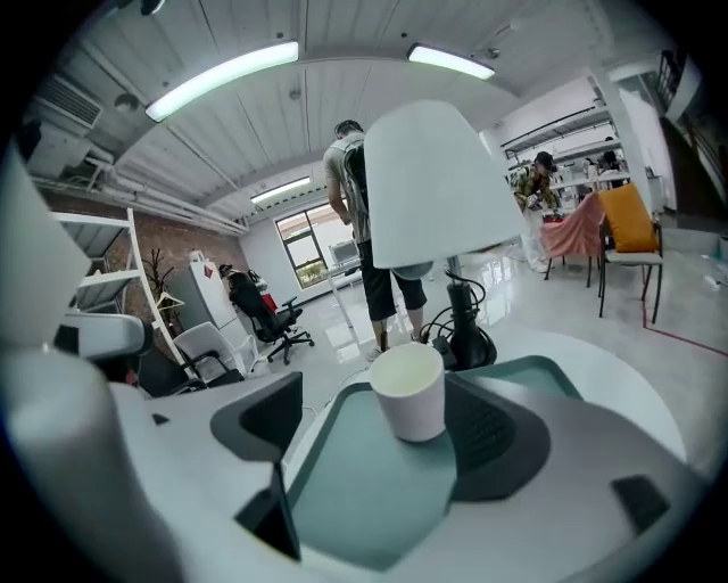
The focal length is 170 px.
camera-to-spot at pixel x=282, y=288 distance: 4.4 m
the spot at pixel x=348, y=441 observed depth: 0.2 m
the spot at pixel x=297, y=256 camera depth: 4.5 m
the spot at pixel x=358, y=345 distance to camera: 1.7 m
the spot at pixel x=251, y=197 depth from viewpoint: 2.5 m
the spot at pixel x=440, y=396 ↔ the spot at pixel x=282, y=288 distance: 5.0 m
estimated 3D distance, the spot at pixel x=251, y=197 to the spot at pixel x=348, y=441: 3.7 m
